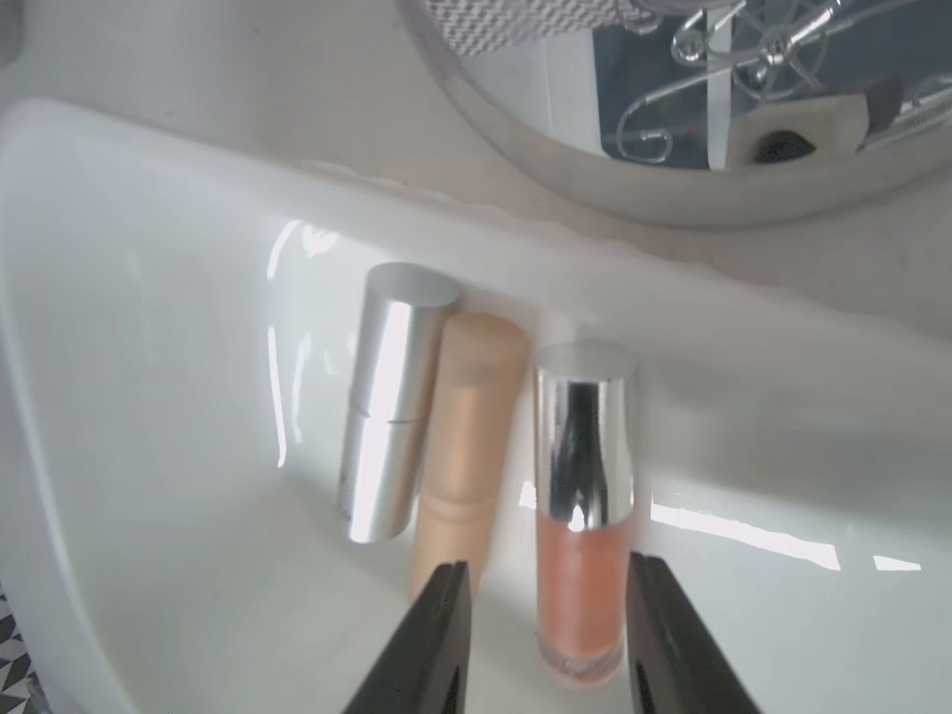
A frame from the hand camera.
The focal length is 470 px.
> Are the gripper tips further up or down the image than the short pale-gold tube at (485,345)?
Down.
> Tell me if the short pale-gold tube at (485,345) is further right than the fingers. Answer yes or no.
No.
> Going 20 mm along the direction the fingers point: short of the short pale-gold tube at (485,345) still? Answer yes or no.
Yes.
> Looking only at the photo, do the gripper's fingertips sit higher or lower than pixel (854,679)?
Higher.
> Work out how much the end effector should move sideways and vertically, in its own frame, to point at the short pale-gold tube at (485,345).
Left: 13 mm, up: 28 mm.
